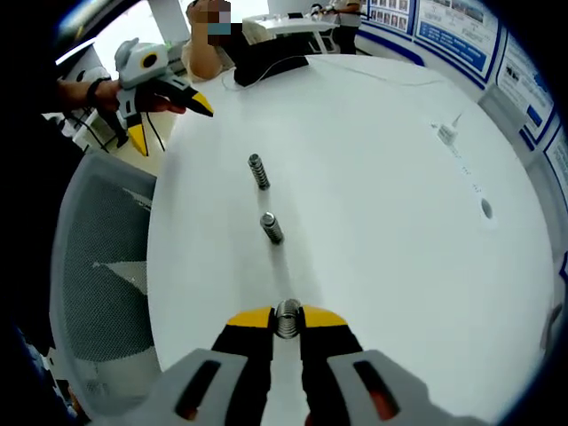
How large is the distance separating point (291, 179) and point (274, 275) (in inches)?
5.07

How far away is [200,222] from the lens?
0.240 metres

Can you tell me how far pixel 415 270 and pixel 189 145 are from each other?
0.428 metres

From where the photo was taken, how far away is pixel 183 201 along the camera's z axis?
25.8cm

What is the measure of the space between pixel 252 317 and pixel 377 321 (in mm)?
156

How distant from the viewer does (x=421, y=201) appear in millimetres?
219

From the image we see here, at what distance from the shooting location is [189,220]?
24.3cm

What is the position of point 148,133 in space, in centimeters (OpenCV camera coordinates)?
(-184.9, -115.1, 178.0)

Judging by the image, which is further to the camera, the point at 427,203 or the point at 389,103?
the point at 389,103

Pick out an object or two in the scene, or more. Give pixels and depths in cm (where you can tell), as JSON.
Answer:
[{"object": "spring", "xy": [286, 318], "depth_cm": 10.1}, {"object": "mesh chair", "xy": [98, 267]}]

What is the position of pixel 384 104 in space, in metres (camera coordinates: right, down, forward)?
(0.217, -0.258, 0.317)

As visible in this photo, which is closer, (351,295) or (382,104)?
(351,295)

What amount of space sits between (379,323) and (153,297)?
29.5 cm

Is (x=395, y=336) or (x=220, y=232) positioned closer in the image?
(x=395, y=336)

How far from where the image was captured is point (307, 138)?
28.2 cm

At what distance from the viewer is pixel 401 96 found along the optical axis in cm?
33.5

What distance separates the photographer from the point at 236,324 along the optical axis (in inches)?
3.12

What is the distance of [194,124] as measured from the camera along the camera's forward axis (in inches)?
13.59
